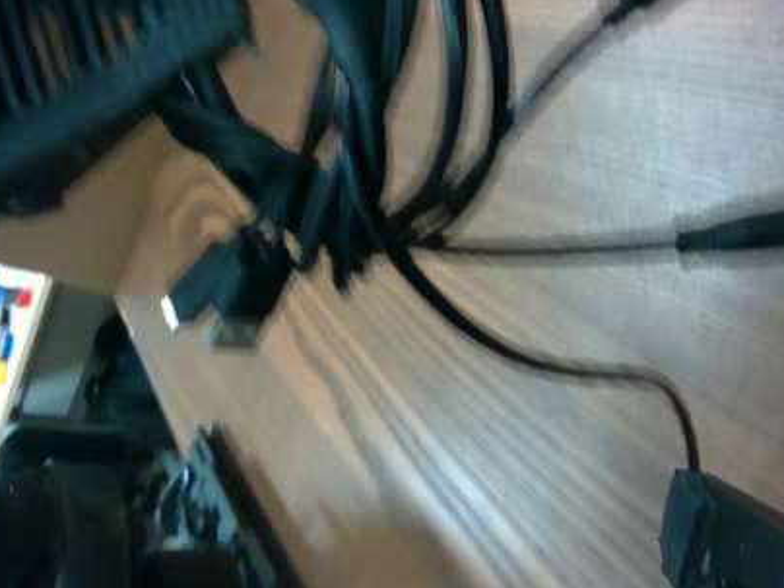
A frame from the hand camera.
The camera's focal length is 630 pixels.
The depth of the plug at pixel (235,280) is 13 centimeters.
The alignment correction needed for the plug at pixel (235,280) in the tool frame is 3 centimeters left and 1 centimeter up.
